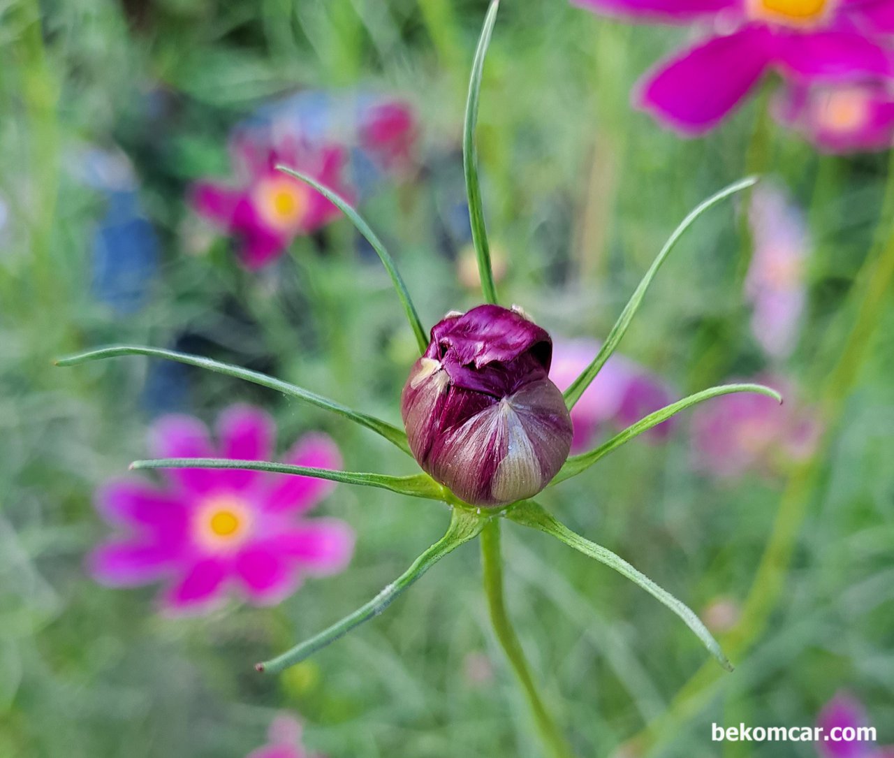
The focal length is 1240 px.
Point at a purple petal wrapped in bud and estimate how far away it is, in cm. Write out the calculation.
Location: (486, 406)
Endpoints: (472, 309), (501, 503)
Size in pixels = √((501 - 472)² + (503 - 309)²) = 196 px
Real size ≈ 1.2 cm
Distance from the camera = focal length × real size / size in pixels = 1240 × 1.2 / 196 = 7.6 cm
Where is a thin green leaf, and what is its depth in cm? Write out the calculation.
Location: (249, 377)
Endpoints: (56, 361), (405, 434)
Size in pixels = √((405 - 56)² + (434 - 361)²) = 357 px
Real size ≈ 2.0 cm
Distance from the camera = focal length × real size / size in pixels = 1240 × 2.0 / 357 = 6.9 cm
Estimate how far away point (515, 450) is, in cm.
7.2
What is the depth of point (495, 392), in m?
0.074
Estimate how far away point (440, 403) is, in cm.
7.4
